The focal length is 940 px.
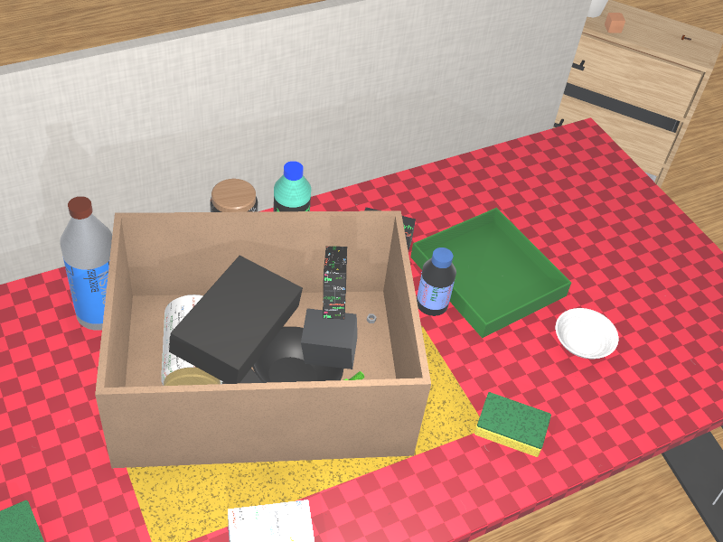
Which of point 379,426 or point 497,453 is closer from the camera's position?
point 379,426

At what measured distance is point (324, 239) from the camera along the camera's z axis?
1.36 metres

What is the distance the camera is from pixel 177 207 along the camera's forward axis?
161.0 centimetres

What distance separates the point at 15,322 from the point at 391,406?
58.1 centimetres

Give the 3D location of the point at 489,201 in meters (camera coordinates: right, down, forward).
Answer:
(0.221, -0.120, 1.622)

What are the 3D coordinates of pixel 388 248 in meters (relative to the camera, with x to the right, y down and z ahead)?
(0.039, -0.033, 1.389)

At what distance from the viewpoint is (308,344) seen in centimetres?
121.7

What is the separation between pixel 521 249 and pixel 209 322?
57.4 cm

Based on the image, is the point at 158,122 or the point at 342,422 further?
the point at 158,122

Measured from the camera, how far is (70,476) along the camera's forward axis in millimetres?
1210

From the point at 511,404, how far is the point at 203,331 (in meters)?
0.44

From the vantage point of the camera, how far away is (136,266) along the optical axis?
1364 millimetres

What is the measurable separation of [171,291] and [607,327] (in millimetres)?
666

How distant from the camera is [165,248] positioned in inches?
52.87

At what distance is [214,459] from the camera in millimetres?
1231

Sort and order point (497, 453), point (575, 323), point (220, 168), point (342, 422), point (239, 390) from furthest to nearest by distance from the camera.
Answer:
point (220, 168), point (575, 323), point (497, 453), point (342, 422), point (239, 390)

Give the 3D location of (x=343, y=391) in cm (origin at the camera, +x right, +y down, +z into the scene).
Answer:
(-2.1, 14.7, 114.2)

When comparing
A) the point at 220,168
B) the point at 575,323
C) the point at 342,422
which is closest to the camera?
the point at 342,422

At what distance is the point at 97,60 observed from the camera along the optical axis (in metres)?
1.33

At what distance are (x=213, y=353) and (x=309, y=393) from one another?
14.0 centimetres

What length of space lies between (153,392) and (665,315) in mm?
821

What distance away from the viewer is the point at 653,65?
7.343 feet

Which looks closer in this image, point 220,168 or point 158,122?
point 158,122
